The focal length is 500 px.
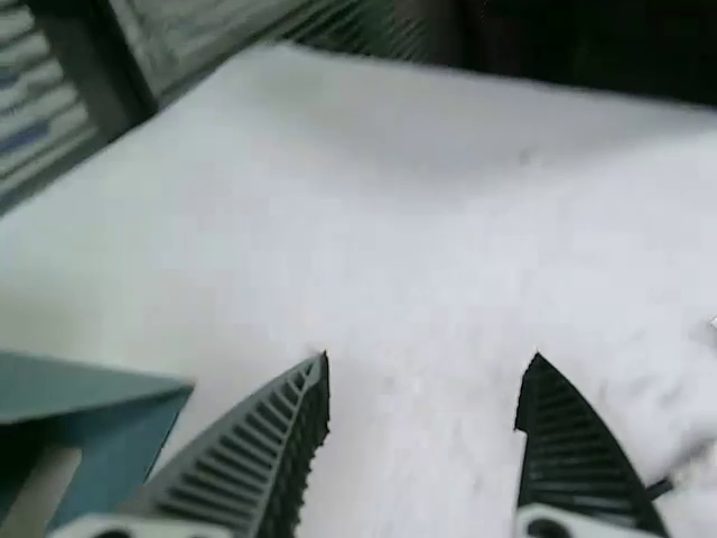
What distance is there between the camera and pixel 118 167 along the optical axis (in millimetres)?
432

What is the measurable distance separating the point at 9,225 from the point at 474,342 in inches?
14.37

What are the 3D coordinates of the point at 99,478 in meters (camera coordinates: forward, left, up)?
(0.246, 0.126, -0.100)

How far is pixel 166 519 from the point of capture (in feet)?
0.248

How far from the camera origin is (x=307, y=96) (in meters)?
0.473

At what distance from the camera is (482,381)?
0.256 metres

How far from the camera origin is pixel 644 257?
0.972ft

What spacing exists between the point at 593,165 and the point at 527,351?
0.168 m

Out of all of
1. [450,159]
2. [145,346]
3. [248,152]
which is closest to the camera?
[145,346]

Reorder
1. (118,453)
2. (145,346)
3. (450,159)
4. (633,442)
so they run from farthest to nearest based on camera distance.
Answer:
(450,159)
(145,346)
(118,453)
(633,442)

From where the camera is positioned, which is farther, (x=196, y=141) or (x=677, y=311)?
(x=196, y=141)

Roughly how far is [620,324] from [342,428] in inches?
6.11

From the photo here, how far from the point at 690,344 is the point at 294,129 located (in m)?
0.330

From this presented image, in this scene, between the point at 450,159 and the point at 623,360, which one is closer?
the point at 623,360

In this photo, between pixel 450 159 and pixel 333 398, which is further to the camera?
pixel 450 159

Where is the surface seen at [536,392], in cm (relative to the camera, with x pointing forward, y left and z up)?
(10.9, -3.8, -2.6)

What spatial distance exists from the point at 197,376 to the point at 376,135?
242 mm

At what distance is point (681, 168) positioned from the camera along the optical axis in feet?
1.128

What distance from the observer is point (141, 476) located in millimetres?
243

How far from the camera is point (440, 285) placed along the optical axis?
0.988ft

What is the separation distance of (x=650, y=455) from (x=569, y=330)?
2.77 inches

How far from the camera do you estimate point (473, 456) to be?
0.231 m

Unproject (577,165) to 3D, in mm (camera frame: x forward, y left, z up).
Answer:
(360, -154, 75)
